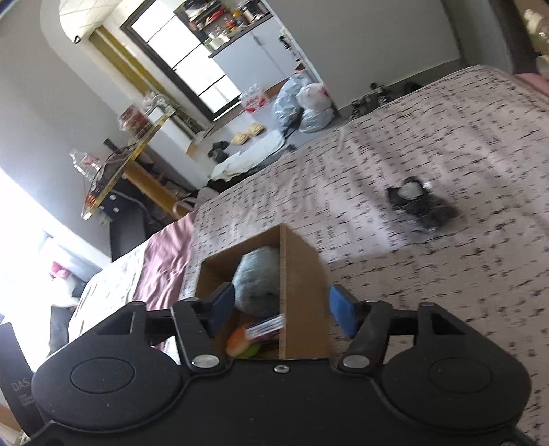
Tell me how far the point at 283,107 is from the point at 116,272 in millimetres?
1304

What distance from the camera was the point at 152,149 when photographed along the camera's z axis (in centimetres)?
145.3

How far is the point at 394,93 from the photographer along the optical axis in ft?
3.74

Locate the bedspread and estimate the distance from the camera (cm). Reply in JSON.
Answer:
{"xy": [411, 137], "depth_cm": 38.2}

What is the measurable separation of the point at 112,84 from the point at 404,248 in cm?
189.9

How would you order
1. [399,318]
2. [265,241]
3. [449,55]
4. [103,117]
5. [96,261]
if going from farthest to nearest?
[96,261] > [103,117] > [449,55] > [265,241] > [399,318]

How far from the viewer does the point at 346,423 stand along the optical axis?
37mm

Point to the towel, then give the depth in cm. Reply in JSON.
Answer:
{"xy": [257, 278], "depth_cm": 28.2}

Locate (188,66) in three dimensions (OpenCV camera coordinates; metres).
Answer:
(-1.078, -1.856, 2.408)

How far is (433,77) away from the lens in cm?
105.7

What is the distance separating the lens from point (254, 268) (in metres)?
0.29

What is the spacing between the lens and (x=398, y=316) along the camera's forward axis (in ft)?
0.26

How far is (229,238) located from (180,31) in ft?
9.42

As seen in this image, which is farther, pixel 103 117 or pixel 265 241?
pixel 103 117

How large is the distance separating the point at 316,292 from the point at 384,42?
4.475ft

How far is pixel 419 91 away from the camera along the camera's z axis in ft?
1.38

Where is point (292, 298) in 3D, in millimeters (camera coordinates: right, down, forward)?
(10, 66, 231)

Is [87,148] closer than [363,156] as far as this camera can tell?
No

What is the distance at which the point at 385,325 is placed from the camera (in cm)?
7.3
